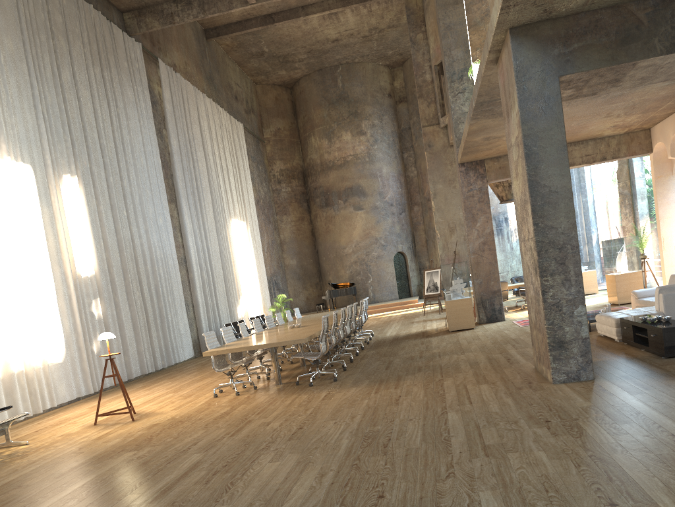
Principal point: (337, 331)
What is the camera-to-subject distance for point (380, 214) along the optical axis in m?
27.6

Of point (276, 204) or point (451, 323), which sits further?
point (276, 204)

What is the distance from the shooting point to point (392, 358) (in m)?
10.5

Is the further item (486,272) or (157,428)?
(486,272)

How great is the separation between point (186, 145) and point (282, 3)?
697 cm

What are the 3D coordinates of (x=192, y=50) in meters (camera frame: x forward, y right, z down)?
(19.98, -5.01, -9.69)

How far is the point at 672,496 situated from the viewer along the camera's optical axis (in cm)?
323

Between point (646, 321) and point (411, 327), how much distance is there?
8776mm

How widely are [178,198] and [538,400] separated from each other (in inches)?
541

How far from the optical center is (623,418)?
4.81 metres

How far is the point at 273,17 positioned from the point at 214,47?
2813mm

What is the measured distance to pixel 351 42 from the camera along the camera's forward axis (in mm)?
24701

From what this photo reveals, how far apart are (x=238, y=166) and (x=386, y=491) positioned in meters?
20.7

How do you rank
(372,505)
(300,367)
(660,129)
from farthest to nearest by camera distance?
1. (660,129)
2. (300,367)
3. (372,505)

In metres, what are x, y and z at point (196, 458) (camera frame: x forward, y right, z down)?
(5.60, -1.36, 1.22)

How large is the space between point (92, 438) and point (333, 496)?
4.52 m

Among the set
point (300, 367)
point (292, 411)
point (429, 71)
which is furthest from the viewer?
point (429, 71)

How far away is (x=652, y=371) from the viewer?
6.34 m

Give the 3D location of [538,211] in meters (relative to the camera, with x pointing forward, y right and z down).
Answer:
(6.28, 2.18, -1.30)

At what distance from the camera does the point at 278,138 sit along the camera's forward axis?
28379 millimetres

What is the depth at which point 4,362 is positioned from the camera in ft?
30.4

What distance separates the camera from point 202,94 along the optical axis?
65.6ft

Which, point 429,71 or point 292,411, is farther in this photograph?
point 429,71
